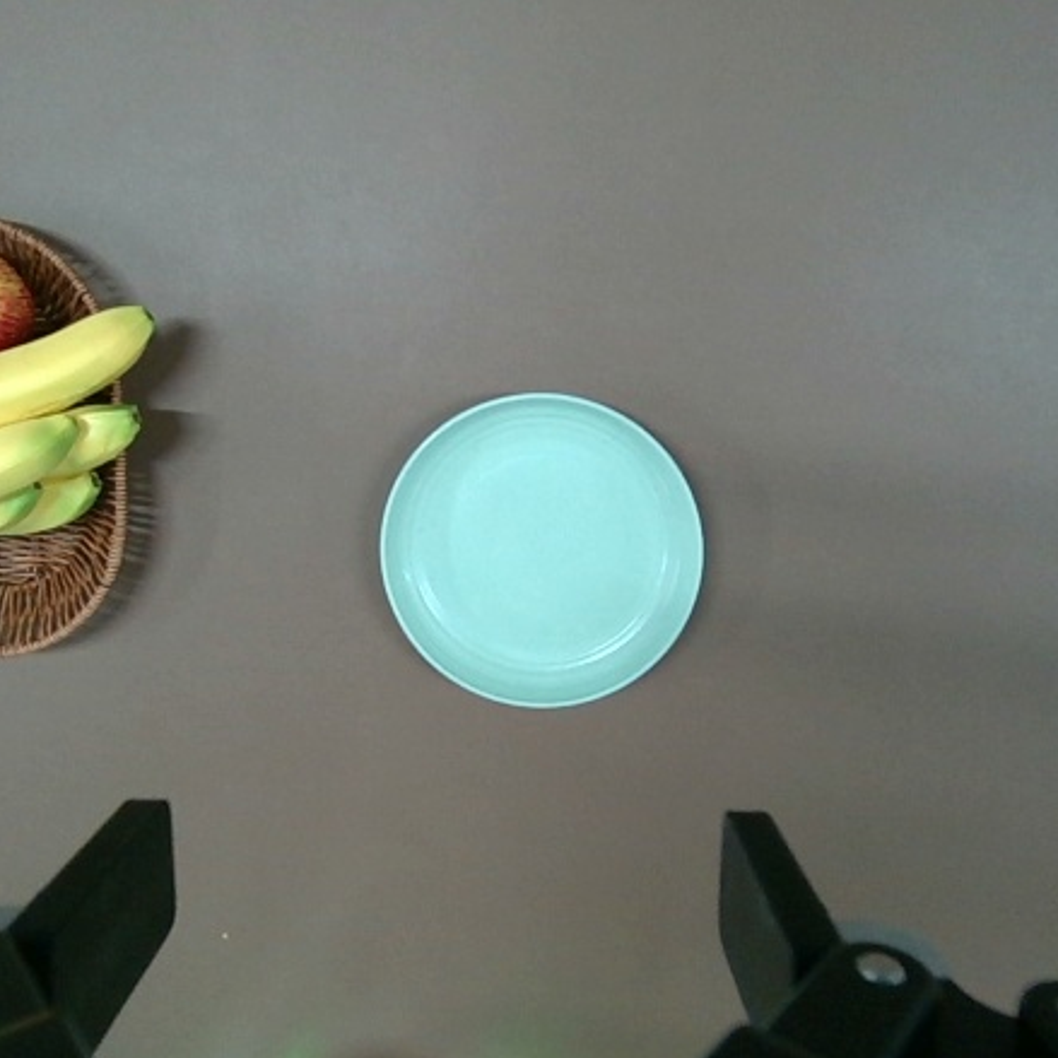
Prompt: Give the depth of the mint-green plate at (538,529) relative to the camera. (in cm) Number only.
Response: 59.5

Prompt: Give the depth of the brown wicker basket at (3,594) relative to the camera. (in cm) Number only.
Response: 61.9

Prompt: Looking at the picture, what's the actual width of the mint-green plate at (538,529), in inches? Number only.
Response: 7.8

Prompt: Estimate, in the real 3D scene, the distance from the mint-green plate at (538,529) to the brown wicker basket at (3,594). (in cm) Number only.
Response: 35.9

